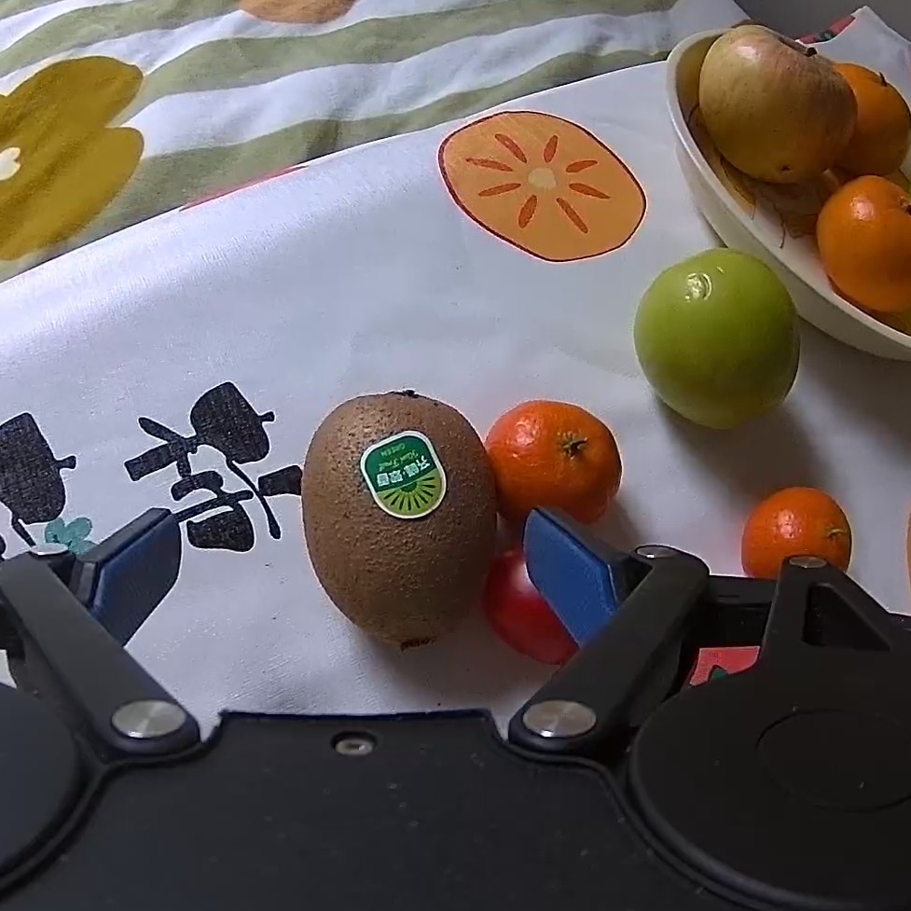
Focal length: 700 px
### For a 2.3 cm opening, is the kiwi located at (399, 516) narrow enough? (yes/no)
No.

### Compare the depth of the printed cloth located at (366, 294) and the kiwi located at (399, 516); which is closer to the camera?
kiwi

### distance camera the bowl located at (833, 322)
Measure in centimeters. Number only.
20.7

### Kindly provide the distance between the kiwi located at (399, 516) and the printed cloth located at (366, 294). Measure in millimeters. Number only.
95

